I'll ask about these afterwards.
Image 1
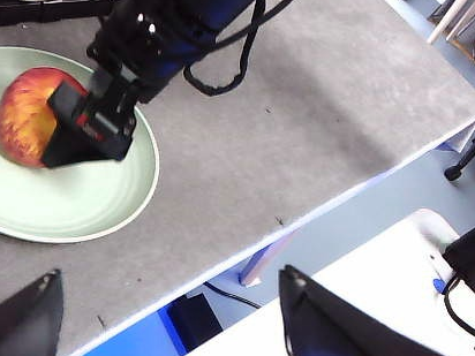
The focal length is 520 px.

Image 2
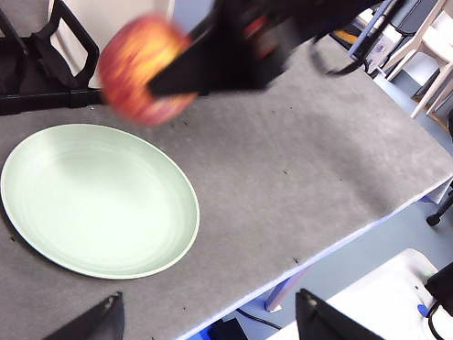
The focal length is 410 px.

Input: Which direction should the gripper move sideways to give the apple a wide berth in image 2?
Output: right
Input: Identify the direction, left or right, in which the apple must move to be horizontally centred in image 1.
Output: right
